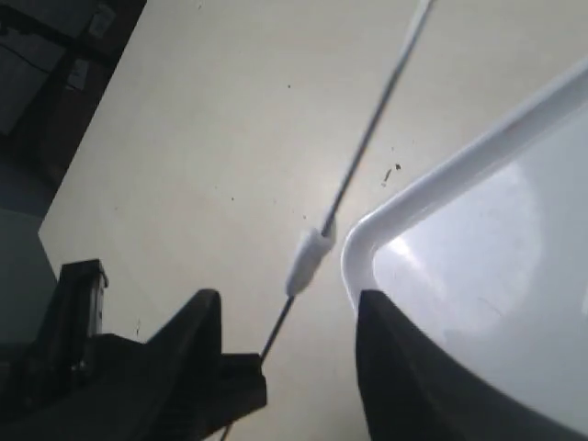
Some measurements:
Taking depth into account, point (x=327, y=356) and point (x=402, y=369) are twenty centimetres apart.
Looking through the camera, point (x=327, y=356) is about twenty-seven centimetres away.
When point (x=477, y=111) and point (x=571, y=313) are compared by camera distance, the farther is point (x=477, y=111).
